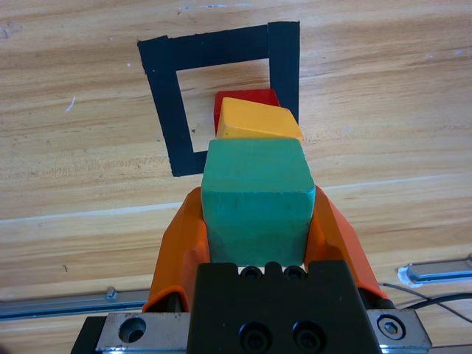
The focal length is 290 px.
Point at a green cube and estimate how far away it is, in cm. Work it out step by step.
Location: (258, 184)
Edge pixels: (202, 202), (313, 202)
Size in the image = 313 - 202 = 111 px
Physical size ~ 4.0 cm
Depth = focal length * physical size / size in the image = 290 * 4.0 / 111 = 10.5 cm
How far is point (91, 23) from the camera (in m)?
0.175
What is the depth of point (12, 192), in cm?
24.4
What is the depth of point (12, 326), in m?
0.354
